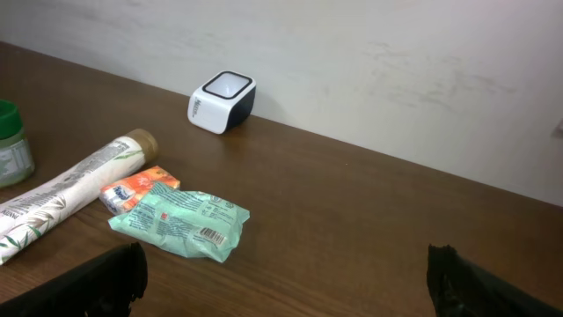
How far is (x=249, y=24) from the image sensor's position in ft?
1.861

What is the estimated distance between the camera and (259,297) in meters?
0.265

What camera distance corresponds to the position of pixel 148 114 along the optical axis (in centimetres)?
54.9

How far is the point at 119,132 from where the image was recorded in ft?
1.556

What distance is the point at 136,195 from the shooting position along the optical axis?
315 millimetres

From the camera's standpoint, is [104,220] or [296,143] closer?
[104,220]

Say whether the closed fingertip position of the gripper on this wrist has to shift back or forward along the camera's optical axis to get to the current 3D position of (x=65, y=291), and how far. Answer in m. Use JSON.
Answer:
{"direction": "back", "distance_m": 0.030}

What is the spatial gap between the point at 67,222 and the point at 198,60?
1.445 feet

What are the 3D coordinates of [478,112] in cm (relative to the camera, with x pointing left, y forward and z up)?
(-36.4, 51.7, 8.3)

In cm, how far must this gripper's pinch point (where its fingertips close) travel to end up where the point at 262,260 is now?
22.2

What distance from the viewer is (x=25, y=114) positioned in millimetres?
467

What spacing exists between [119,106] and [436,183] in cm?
63.0

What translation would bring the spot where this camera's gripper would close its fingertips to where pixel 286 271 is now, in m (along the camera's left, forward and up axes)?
(-0.008, 0.202, -0.084)

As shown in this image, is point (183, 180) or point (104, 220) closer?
point (104, 220)

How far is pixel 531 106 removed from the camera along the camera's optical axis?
1.603 feet

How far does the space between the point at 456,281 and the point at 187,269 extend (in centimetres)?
25.3

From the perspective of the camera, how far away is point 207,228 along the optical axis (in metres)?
0.288

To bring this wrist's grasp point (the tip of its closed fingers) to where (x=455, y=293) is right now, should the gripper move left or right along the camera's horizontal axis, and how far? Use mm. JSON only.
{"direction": "right", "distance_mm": 49}

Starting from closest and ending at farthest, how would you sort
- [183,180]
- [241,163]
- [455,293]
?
[455,293], [183,180], [241,163]

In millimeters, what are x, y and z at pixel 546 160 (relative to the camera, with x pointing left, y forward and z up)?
(-494, 522, -6)

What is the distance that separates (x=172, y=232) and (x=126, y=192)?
8.2cm

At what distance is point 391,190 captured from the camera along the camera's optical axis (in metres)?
0.480

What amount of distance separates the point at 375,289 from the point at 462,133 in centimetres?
39.4

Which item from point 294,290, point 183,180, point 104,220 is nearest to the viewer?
point 294,290

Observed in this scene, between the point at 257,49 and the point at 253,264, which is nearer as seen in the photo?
the point at 253,264

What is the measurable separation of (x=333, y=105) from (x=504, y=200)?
366mm

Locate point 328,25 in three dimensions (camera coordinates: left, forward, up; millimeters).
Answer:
(-92, 526, 243)
